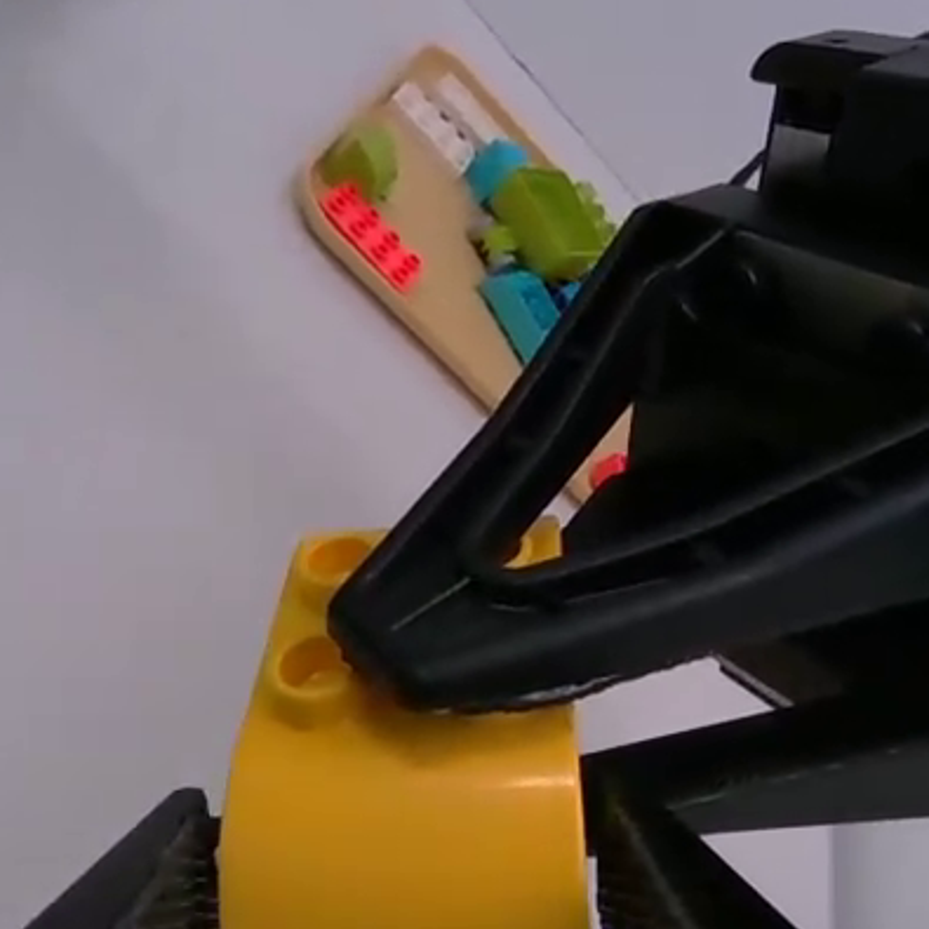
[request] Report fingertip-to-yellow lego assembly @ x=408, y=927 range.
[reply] 19 millimetres
